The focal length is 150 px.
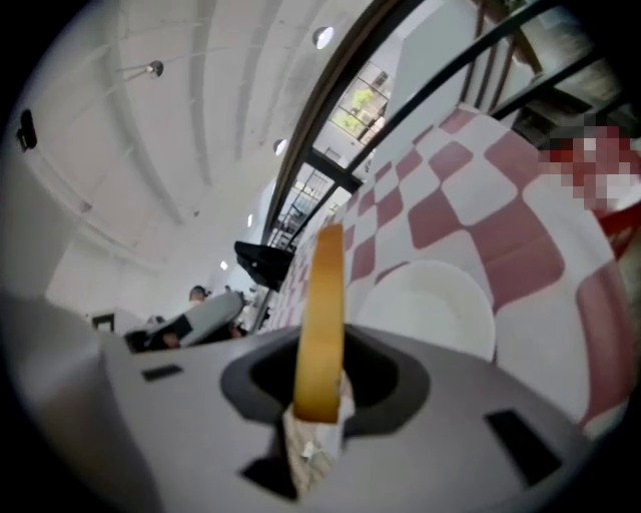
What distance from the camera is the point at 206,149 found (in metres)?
2.75

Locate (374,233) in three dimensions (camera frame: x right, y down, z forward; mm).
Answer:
(95, -36, 276)

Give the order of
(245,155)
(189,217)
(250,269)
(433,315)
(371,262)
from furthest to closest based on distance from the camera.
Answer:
(245,155)
(189,217)
(250,269)
(371,262)
(433,315)

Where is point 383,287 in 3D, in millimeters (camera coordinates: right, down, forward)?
(77, 45, 185)

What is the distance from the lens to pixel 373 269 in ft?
0.77

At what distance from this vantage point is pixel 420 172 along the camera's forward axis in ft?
0.73

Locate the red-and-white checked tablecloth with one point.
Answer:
(520, 231)

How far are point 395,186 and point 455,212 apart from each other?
0.17 m

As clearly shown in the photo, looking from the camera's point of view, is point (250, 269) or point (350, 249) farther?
point (250, 269)

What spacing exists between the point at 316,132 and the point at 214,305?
53.4 centimetres

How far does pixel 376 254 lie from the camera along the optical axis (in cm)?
24.4

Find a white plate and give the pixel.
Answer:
(441, 307)

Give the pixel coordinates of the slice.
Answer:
[324, 311]

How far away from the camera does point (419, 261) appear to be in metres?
0.16

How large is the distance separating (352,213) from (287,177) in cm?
37.1

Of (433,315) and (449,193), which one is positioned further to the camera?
(449,193)

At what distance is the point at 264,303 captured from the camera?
4.482 feet

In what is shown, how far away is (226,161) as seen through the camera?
3793mm

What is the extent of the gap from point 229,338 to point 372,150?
0.57 metres

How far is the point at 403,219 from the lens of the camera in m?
0.22
